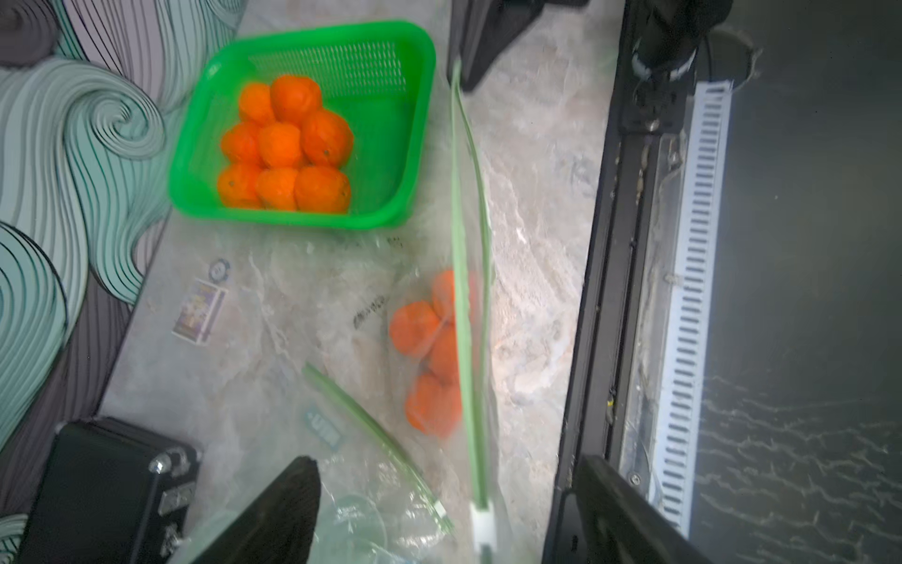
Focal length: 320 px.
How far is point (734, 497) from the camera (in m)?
0.322
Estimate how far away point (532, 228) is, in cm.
42.0
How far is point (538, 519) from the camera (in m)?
0.353
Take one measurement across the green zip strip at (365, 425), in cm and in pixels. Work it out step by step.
Actual size ≈ 26.4 cm
Edges: (311, 364), (452, 523)
Apparent size = √((452 - 311)² + (523 - 364)²) = 213 px
